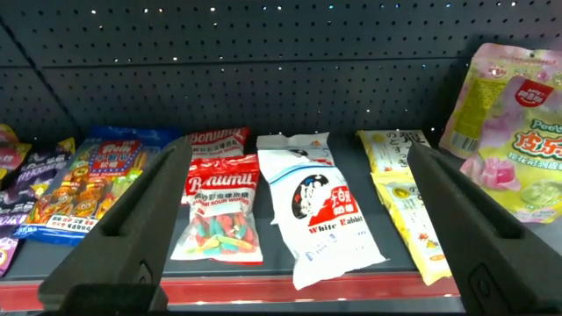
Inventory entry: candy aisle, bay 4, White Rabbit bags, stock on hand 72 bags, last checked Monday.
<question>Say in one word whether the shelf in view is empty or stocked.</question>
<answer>Stocked</answer>
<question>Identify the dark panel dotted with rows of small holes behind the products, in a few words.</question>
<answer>A pegboard back panel</answer>
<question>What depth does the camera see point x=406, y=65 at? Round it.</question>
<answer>I'd estimate 19 inches.</answer>
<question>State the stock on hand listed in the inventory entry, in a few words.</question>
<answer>72 bags</answer>
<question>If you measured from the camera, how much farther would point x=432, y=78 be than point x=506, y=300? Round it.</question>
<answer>Just about 17 inches.</answer>
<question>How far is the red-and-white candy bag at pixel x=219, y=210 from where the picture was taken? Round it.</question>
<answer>Somewhere near 17 inches.</answer>
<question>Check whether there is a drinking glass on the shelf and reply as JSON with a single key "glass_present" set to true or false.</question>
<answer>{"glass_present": false}</answer>
